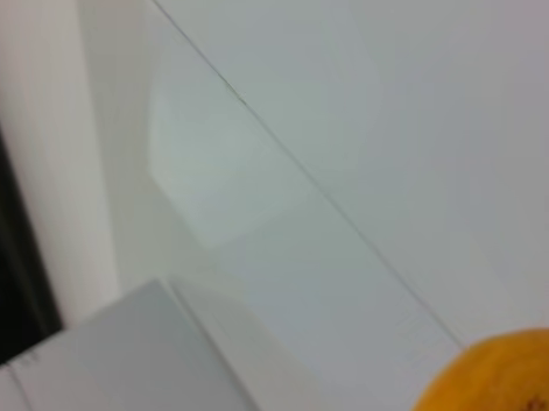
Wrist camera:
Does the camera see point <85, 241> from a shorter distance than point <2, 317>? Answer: yes
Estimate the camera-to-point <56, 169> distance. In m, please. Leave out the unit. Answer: 1.907
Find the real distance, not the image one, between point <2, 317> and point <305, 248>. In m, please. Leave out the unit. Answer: 3.406
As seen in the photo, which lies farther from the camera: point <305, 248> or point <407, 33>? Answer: point <305, 248>
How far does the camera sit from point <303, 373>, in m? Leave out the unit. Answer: 0.990
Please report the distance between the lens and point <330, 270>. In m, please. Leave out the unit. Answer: 0.768
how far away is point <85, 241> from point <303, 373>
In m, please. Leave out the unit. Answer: 1.205
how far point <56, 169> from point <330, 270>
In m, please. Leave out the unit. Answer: 1.324
